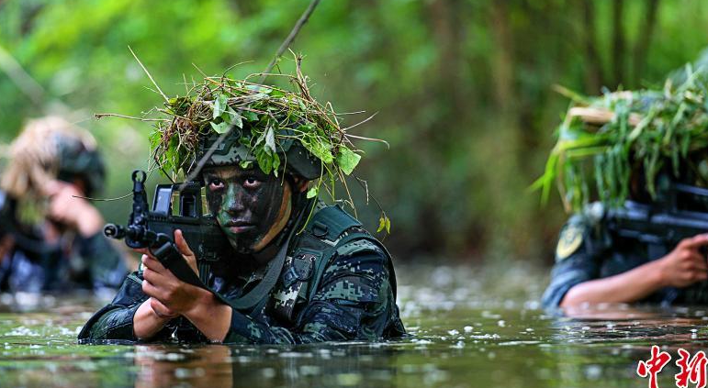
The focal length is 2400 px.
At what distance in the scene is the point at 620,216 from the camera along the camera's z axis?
15.8 m

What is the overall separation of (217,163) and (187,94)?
58cm

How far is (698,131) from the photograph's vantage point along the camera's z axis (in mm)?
15408

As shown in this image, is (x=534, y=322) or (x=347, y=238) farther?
(x=534, y=322)

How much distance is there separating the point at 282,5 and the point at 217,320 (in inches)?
1051

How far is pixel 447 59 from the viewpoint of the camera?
38.1 meters

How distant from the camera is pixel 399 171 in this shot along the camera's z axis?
1612 inches

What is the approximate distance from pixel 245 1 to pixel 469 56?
512 cm

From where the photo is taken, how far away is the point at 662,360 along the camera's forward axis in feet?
29.8

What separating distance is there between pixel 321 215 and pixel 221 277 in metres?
0.55

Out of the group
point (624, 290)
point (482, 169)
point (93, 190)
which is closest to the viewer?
point (624, 290)

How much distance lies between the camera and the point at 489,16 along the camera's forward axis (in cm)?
3430

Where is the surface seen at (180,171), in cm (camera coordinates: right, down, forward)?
(-81, -11, 1124)

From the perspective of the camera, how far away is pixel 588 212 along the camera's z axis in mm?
16209

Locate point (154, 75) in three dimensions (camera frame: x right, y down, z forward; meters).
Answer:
(-3.52, -2.09, 42.40)

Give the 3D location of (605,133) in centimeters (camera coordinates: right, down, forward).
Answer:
(168, -41, 1602)

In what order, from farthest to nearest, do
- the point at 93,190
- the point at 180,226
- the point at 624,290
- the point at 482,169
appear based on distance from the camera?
1. the point at 482,169
2. the point at 93,190
3. the point at 624,290
4. the point at 180,226

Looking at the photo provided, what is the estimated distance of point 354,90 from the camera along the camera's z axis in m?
40.7

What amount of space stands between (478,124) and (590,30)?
6.90 meters

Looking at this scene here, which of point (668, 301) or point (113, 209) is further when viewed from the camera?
point (113, 209)

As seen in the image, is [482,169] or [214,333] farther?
[482,169]

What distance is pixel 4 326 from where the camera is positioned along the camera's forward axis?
14349mm

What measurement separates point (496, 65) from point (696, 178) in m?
17.6
